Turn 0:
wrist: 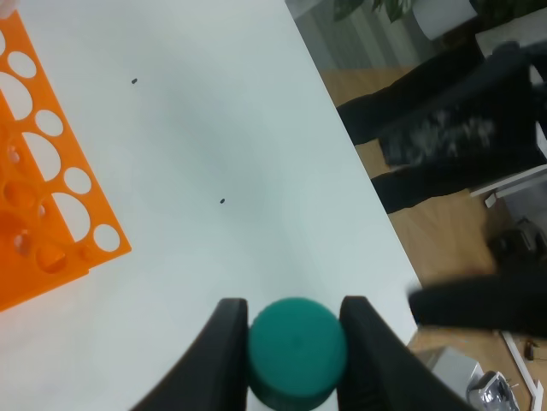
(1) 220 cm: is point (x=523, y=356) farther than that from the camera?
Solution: yes
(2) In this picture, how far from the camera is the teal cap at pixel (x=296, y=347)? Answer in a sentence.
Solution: It's about 10.3 cm away.
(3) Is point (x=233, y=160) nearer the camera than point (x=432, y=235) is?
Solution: yes
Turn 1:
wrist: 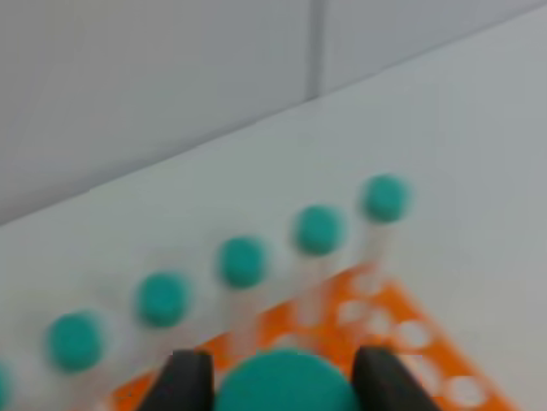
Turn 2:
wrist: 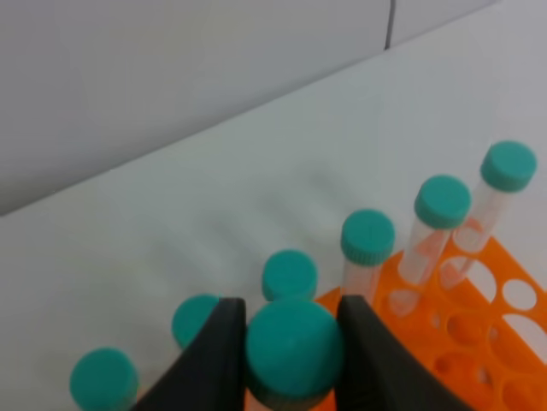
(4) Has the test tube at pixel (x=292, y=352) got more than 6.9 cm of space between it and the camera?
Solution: yes
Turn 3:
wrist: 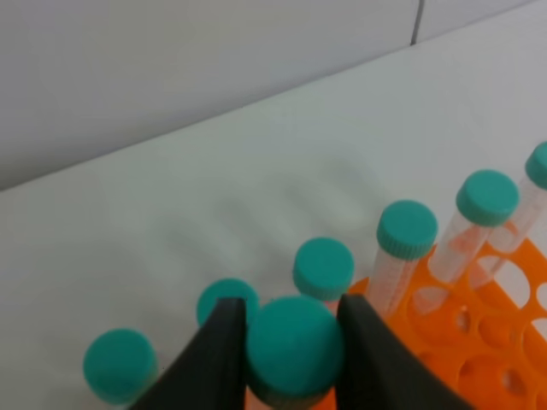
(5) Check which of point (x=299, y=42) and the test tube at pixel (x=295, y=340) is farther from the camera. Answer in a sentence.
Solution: Point (x=299, y=42) is deeper.
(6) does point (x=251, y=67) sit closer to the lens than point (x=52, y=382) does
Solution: no
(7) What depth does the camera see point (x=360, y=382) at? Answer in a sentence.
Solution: It's 9.7 cm away.
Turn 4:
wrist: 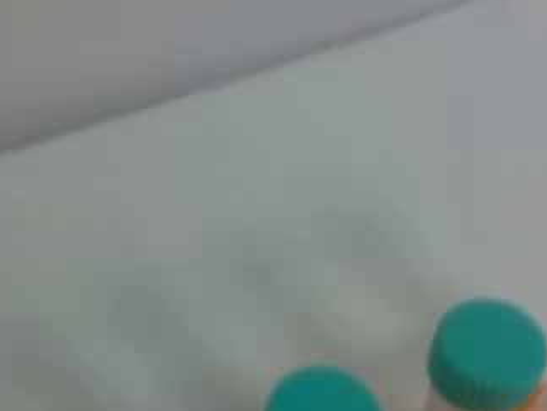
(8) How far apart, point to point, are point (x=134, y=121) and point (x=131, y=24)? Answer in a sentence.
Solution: My estimate is 3.4 cm.
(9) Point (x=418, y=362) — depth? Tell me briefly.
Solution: 31.8 cm.
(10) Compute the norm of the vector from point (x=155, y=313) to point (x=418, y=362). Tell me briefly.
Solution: Around 8.4 cm.
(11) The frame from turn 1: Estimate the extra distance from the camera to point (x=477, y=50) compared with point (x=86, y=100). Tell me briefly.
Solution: Looks like 13.2 cm.
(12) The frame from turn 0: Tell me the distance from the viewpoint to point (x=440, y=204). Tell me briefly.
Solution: About 295.5 cm.
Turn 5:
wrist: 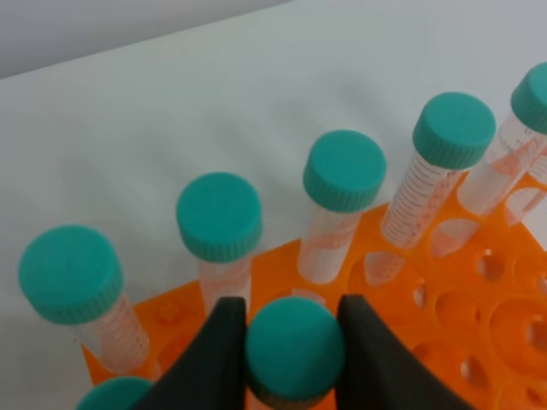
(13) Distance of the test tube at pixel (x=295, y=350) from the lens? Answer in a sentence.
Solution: I'd estimate 10.2 cm.
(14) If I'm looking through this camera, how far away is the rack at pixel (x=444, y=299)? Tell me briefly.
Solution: About 18.9 cm.
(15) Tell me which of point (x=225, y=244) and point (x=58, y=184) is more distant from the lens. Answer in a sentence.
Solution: Point (x=58, y=184) is more distant.
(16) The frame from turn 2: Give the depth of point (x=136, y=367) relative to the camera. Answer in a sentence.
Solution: The depth is 28.5 cm.
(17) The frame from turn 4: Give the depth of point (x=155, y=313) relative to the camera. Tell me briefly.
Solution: 32.2 cm.
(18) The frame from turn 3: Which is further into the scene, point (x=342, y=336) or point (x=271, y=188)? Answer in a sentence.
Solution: Point (x=271, y=188) is the more distant one.
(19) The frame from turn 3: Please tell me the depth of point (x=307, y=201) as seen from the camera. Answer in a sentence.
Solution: Its depth is about 33.0 cm.
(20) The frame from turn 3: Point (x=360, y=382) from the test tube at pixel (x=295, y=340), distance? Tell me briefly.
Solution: About 1.4 cm, straight-line.
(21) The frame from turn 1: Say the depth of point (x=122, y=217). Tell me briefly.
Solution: Depth: 47.8 cm.
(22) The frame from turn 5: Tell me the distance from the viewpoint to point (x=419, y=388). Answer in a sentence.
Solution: It's roughly 8.3 cm from the lens.
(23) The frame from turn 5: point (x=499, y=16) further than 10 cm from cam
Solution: yes
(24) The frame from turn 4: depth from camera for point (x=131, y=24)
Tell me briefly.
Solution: 36.9 cm from the camera.
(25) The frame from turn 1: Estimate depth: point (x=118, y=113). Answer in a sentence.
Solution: Point (x=118, y=113) sits about 49.9 cm away.
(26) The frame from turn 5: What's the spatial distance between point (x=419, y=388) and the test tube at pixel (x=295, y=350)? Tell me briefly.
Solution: About 2.7 cm apart.
